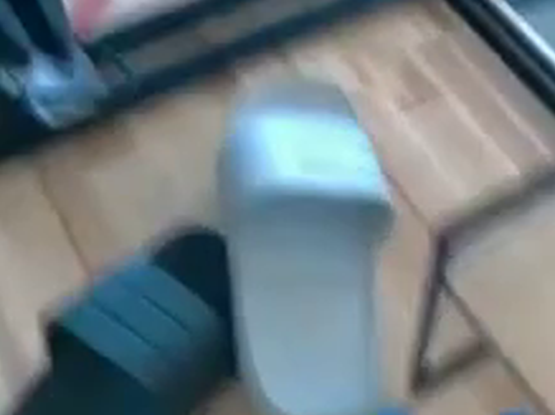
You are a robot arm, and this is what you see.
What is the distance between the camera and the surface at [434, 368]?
That's 51.0 cm.
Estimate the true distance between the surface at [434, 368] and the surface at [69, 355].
They're about 21.9 cm apart.
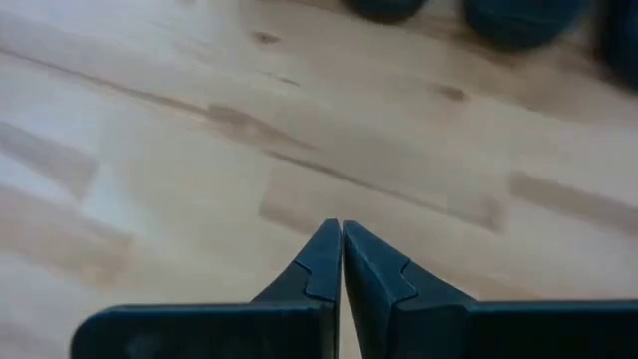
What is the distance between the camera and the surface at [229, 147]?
That's 23.7 cm.
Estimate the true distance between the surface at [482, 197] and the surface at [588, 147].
They're about 8.3 cm apart.
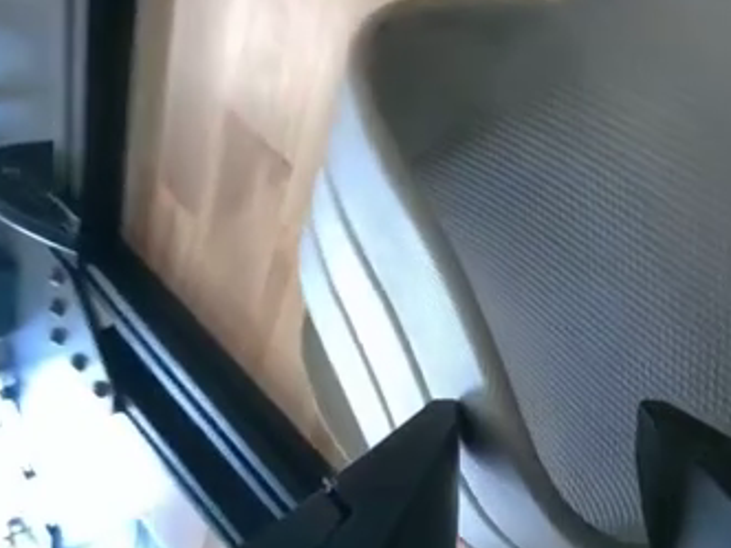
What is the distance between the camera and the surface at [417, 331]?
That's 11.7 cm.
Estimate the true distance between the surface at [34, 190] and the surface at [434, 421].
They're about 29.7 cm apart.
